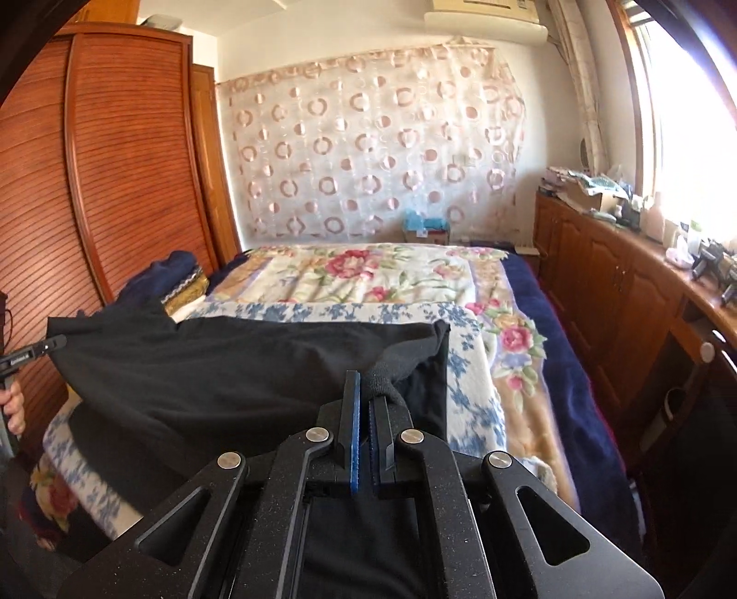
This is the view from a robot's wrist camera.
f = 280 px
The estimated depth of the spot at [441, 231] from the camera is 1.81 m.
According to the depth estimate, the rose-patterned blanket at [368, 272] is 1.20 m from the camera.
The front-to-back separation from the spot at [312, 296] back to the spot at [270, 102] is 0.63 m.
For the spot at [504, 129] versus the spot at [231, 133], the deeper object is the spot at [231, 133].
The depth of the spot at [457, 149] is 1.68 m.
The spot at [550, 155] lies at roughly 1.53 m from the camera.
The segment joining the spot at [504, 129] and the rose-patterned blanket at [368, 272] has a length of 1.48 m.
